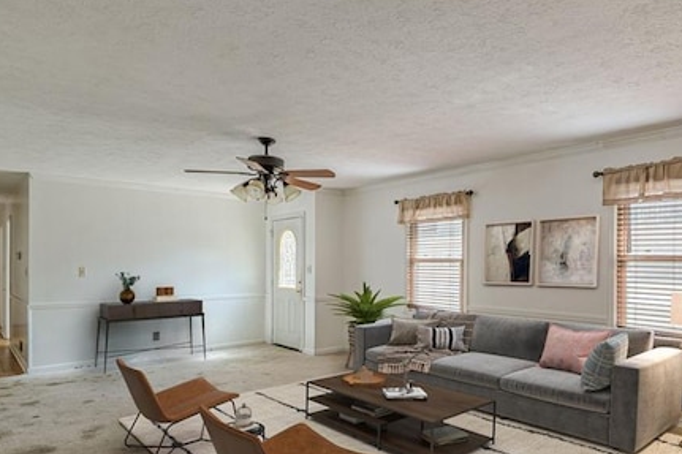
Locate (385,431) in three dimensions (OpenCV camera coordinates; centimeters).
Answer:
(33, 150, 331)

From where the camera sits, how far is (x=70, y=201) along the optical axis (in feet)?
20.7

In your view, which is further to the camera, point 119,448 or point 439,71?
point 119,448

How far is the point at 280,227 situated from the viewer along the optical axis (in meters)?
7.62

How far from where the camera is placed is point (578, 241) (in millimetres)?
4134

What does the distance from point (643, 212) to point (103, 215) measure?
6.29 meters

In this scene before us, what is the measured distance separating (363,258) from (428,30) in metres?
4.73

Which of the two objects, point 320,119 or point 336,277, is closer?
point 320,119

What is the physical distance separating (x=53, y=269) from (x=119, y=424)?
3.02 meters

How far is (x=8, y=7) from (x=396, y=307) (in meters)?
4.82

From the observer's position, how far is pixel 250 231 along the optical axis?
25.5 ft

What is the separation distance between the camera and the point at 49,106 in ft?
11.6

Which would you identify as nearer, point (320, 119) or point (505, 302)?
point (320, 119)

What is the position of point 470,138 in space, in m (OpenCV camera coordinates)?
(1.16, -0.78, 4.07)

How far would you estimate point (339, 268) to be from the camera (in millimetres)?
6961

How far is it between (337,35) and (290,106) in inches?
43.9

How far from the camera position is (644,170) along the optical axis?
3.66 metres

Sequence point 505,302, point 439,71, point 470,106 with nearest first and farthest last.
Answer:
1. point 439,71
2. point 470,106
3. point 505,302

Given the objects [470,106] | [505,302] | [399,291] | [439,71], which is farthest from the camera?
[399,291]

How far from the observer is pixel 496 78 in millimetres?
2725

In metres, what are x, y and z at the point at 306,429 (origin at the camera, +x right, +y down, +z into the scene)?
(-0.18, 1.12, 2.53)

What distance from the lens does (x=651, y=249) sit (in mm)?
3659

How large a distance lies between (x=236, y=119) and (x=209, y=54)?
1.13 meters
